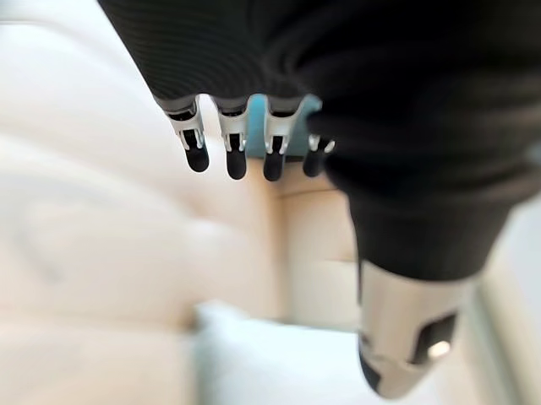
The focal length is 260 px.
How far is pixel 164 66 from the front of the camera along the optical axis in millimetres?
75

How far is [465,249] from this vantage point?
0.057 m

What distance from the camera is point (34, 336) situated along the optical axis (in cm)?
20.6

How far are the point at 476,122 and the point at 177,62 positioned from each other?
0.237 feet

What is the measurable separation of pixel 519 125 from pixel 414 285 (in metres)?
0.039

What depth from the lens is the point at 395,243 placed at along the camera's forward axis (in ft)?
0.203

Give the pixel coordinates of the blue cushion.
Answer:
[258, 110]

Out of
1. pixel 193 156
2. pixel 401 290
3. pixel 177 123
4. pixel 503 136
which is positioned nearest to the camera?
pixel 503 136

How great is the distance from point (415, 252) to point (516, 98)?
0.034m

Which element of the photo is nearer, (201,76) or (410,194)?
(410,194)

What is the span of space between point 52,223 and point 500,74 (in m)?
0.308

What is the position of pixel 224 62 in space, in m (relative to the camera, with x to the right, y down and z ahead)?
(-0.014, -0.042, 0.071)

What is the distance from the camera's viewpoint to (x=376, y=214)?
0.199 feet

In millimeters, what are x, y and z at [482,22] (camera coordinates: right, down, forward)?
(29, -28, 37)

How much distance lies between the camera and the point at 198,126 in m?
0.147

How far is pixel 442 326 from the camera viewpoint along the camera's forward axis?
7.0cm

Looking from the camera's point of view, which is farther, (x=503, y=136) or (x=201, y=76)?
(x=201, y=76)

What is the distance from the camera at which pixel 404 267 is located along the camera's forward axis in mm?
64

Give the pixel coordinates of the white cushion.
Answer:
(270,364)
